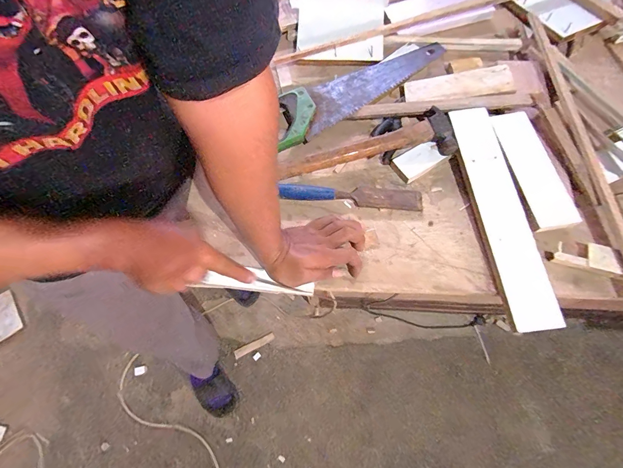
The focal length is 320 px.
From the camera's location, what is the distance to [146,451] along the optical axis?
3.454ft

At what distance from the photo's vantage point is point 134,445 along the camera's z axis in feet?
3.451

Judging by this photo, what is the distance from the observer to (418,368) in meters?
1.112

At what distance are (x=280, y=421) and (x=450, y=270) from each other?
840mm

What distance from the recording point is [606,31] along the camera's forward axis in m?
0.625

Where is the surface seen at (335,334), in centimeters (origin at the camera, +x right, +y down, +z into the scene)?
(8.7, 35.9, 115.4)

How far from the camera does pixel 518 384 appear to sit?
3.337ft

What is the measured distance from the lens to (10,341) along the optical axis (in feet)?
3.770

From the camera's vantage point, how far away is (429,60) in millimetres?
642

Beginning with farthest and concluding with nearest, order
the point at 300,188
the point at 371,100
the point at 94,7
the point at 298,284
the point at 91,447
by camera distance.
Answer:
the point at 91,447
the point at 371,100
the point at 300,188
the point at 298,284
the point at 94,7

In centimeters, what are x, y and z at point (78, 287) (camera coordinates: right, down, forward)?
(-90.4, 20.6, 124.5)

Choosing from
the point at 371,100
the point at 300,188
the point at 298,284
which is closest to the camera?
the point at 298,284

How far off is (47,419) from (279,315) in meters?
0.818

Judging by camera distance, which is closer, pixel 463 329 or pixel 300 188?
pixel 300 188

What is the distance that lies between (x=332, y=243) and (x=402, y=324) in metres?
0.797

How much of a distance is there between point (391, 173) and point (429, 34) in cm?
34.4

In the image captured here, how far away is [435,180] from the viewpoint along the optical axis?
0.555m

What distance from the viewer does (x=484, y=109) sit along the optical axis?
55.1 cm

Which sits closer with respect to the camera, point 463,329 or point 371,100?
point 371,100

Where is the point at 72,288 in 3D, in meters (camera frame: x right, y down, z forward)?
(-0.924, 0.209, 1.241)

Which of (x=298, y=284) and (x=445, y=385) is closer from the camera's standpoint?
(x=298, y=284)

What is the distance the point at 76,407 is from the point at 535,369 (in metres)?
1.502

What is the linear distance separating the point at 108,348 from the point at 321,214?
1.099 meters
